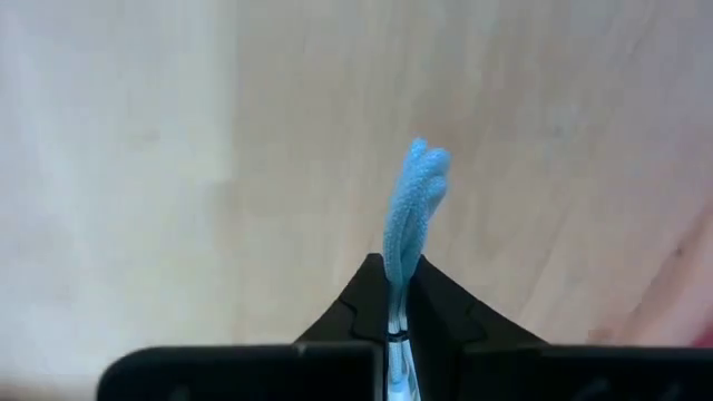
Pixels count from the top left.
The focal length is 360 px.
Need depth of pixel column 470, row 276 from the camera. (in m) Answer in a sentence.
In camera coordinates, pixel column 470, row 276 has a depth of 0.164 metres.
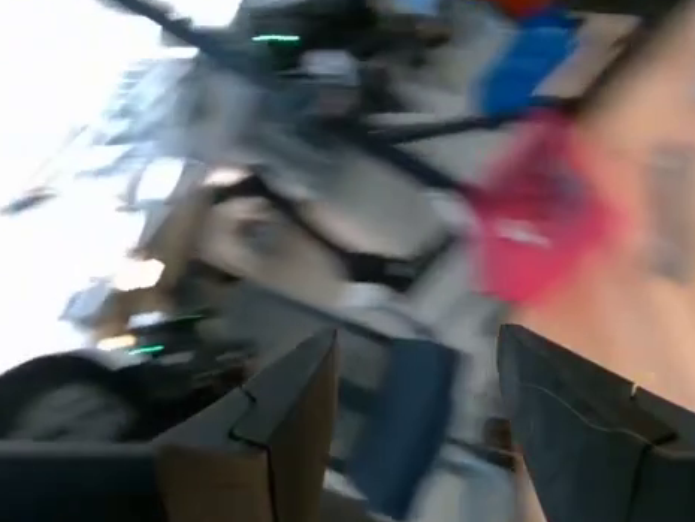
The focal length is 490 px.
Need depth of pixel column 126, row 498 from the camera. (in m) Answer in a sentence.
In camera coordinates, pixel column 126, row 498 has a depth of 0.036 metres.
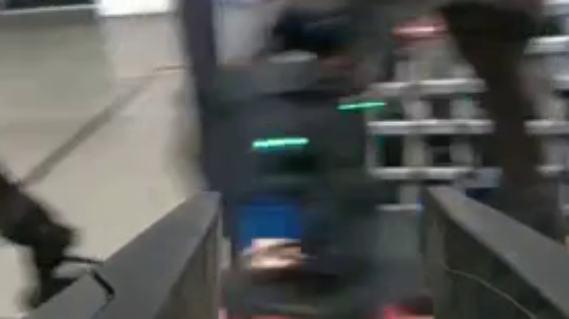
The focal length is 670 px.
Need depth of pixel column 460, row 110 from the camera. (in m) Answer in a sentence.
In camera coordinates, pixel column 460, row 110 has a depth of 2.380 metres.
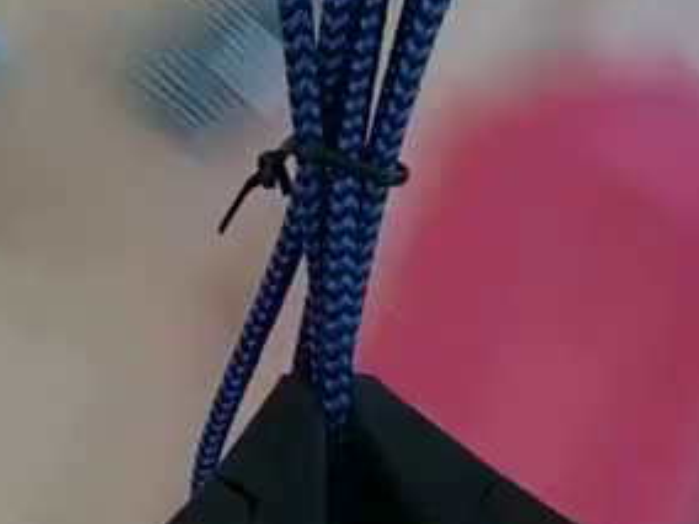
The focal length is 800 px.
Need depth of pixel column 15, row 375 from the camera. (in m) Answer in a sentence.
In camera coordinates, pixel column 15, row 375 has a depth of 0.207 metres.
